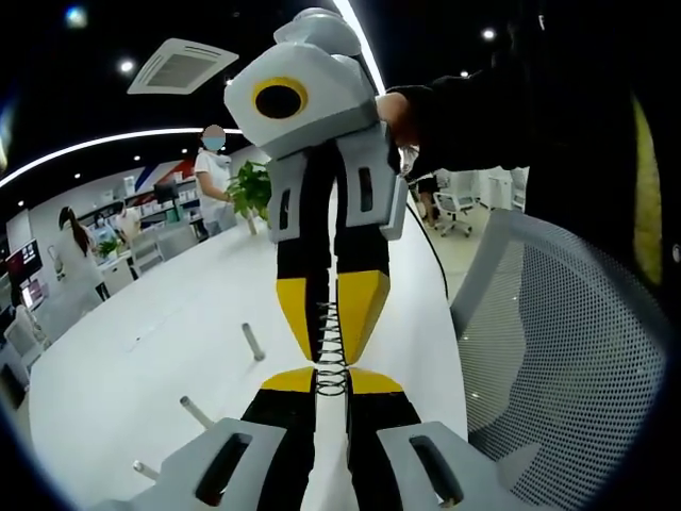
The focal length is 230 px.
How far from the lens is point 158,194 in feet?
9.424

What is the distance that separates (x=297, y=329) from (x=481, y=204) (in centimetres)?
503.9

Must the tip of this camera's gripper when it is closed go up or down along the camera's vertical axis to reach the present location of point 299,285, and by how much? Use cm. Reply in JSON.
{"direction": "up", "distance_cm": 4.8}

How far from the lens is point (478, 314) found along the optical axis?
255 millimetres

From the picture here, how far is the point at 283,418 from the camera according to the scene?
0.197 feet

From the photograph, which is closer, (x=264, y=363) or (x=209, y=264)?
(x=264, y=363)

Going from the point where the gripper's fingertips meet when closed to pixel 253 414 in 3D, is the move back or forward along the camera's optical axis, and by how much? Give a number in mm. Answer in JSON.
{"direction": "back", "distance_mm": 55}

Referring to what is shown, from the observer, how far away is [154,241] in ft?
6.941

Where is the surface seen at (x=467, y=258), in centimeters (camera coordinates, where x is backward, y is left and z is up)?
(-210.7, -141.6, 7.4)

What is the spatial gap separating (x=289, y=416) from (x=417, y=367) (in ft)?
0.684

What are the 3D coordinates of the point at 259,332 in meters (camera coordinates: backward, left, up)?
(-0.336, 0.122, -0.108)

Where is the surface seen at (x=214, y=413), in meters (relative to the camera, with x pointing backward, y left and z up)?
(-0.192, 0.140, -0.173)

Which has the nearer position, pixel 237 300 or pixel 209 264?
pixel 237 300

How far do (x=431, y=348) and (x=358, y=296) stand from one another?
202mm

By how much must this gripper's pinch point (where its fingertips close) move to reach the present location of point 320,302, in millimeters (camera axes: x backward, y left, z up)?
(-5, 11, 38)

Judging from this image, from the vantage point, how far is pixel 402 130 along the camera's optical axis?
0.160m

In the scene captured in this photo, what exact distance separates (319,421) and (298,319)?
14.2 cm

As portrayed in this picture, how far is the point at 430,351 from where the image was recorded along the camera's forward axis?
9.56 inches

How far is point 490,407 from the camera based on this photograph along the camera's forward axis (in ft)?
0.497

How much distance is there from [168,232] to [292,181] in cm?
284.2

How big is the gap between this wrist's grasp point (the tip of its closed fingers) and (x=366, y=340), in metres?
0.026

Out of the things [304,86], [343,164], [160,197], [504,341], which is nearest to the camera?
[304,86]

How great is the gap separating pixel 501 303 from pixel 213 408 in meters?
0.368

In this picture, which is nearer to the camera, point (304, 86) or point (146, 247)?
point (304, 86)

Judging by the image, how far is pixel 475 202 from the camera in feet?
8.185

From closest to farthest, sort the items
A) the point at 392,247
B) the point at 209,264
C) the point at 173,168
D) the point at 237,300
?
the point at 237,300 < the point at 392,247 < the point at 209,264 < the point at 173,168

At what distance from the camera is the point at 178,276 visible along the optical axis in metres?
0.677
